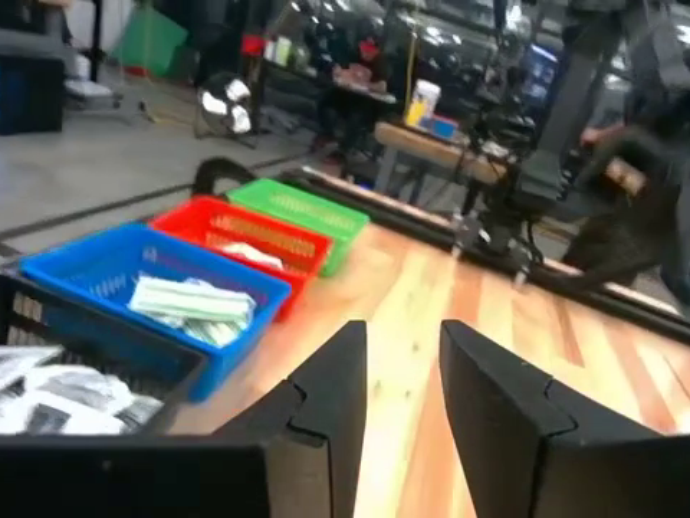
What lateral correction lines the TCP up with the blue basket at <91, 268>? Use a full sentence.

For the fingers to line up with the blue basket at <91, 268>, the hand should shift 22.3 centimeters to the left.

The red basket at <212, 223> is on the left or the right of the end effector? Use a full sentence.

Horizontally, the red basket at <212, 223> is offset from the gripper to the left.

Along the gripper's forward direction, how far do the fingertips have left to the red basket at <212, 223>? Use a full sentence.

The red basket at <212, 223> lies ahead of the gripper tips, along the gripper axis, by 40.0 centimeters.

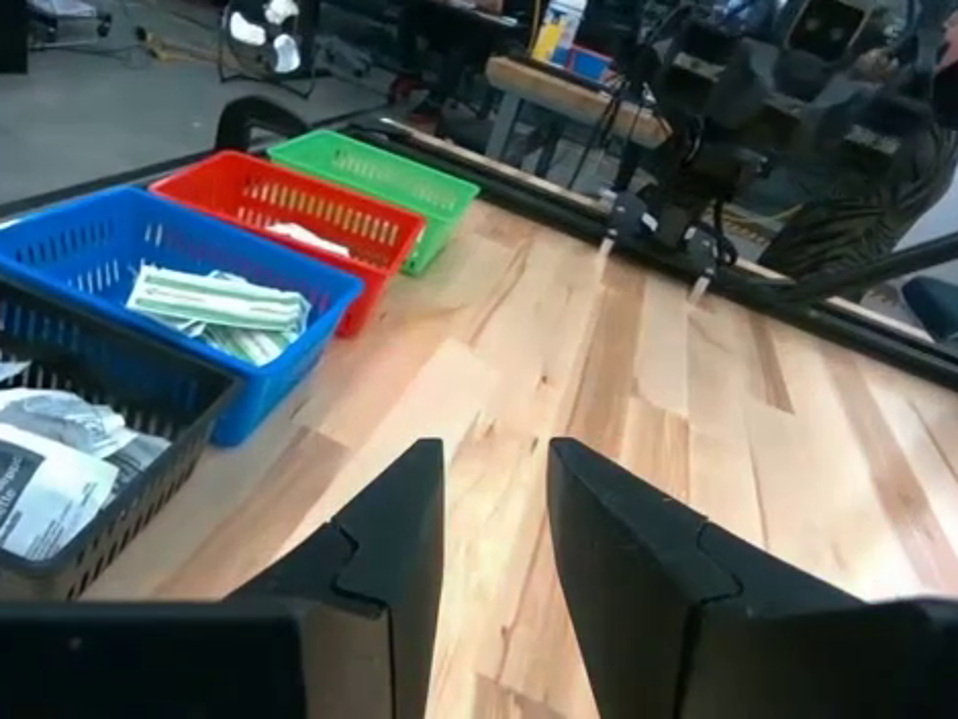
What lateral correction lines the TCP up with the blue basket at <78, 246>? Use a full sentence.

For the fingers to line up with the blue basket at <78, 246>, the hand should shift 20.3 centimeters to the left.

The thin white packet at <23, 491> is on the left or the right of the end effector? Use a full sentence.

Horizontally, the thin white packet at <23, 491> is offset from the gripper to the left.

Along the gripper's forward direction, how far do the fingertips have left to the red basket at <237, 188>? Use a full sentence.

The red basket at <237, 188> lies ahead of the gripper tips, along the gripper axis, by 40.0 centimeters.

